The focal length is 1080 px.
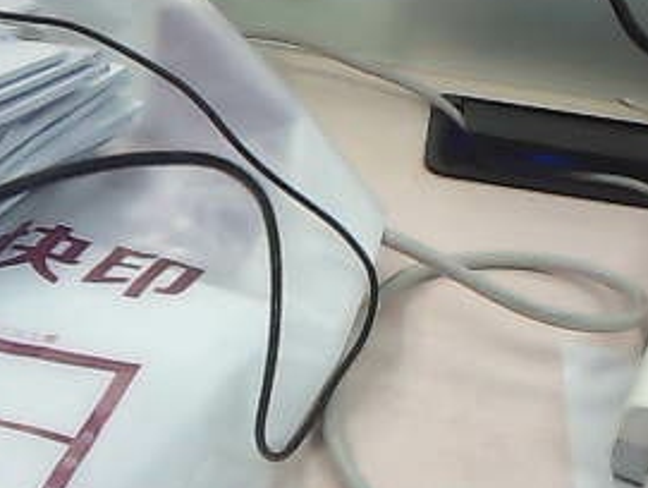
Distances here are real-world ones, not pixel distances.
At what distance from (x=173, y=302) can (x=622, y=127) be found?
0.342 metres

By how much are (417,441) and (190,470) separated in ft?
0.292

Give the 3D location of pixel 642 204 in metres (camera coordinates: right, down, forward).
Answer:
(0.160, -0.020, 0.538)

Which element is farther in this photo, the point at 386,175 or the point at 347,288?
the point at 386,175

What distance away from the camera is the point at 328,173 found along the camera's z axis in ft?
1.388

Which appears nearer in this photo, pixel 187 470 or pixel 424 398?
pixel 187 470

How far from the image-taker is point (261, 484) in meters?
0.324

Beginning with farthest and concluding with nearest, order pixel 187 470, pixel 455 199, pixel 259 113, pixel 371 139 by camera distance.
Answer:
pixel 371 139, pixel 455 199, pixel 259 113, pixel 187 470

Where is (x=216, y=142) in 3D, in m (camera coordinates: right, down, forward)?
(-0.043, -0.041, 0.442)

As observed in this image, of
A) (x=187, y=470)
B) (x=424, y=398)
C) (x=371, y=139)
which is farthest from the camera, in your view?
(x=371, y=139)

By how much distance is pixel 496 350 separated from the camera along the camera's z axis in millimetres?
415

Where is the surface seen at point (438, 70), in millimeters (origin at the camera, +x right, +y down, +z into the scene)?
(72, -108, 677)

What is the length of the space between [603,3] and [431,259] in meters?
0.298

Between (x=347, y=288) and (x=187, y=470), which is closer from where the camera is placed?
(x=187, y=470)

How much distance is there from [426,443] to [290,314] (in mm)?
63

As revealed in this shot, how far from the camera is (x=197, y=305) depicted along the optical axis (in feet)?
1.184

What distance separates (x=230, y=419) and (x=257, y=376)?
0.021m

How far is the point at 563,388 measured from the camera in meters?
0.395

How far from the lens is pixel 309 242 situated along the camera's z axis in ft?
1.294

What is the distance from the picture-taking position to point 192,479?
11.97 inches

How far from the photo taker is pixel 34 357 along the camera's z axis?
0.327 m

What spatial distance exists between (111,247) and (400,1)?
33.0cm

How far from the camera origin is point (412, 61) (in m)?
0.678
